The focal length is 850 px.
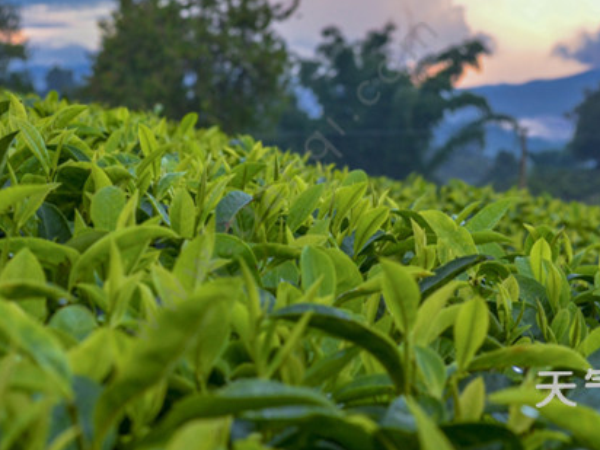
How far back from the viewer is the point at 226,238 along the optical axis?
133cm

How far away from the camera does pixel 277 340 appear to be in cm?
103

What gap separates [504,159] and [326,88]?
11764 millimetres

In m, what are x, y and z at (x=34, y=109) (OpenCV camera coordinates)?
(-0.92, -0.40, 2.90)

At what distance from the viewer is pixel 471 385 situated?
0.96m

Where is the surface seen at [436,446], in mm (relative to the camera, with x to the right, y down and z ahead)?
(117, 191, 746)

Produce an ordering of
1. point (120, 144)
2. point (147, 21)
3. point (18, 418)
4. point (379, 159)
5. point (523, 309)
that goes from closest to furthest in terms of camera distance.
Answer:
point (18, 418) → point (523, 309) → point (120, 144) → point (147, 21) → point (379, 159)

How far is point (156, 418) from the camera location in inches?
37.2

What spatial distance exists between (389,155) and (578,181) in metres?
9.00

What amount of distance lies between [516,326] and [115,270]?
0.73 meters

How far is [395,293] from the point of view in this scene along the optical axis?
1.01 meters

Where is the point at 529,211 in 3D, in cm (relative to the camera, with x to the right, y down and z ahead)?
(149, -9, 564)

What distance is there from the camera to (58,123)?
7.37 feet

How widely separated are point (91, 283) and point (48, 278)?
14 centimetres

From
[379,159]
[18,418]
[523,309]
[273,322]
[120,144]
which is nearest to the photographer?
[18,418]

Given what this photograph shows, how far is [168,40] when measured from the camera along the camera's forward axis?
32873 millimetres

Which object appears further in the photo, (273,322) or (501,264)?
(501,264)

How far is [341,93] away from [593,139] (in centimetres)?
1736

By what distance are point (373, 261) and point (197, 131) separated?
2881 mm

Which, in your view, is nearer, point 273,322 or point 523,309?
point 273,322

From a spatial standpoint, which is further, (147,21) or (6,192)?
(147,21)

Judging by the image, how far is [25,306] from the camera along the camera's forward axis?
1.03 metres

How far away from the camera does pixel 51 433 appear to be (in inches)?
30.9
